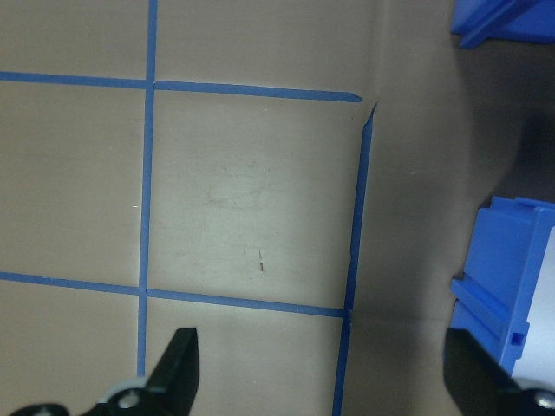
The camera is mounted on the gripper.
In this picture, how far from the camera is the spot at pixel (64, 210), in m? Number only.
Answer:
0.473
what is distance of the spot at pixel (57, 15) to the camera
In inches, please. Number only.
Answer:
17.5
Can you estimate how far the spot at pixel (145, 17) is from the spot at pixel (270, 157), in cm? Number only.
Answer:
20.3
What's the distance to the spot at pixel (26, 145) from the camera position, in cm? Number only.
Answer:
46.7
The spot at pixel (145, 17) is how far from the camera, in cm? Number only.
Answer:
43.6
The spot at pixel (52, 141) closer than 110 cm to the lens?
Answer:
yes
